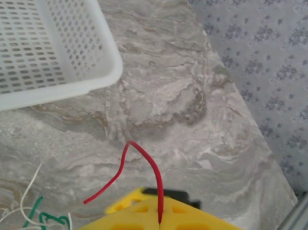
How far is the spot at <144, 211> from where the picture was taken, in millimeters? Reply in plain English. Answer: I'd estimate 80 millimeters.
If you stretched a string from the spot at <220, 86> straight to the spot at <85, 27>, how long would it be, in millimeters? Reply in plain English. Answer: Roughly 362 millimeters.
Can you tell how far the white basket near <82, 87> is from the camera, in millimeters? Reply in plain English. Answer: The camera is 270 millimeters from the white basket near <82, 87>.
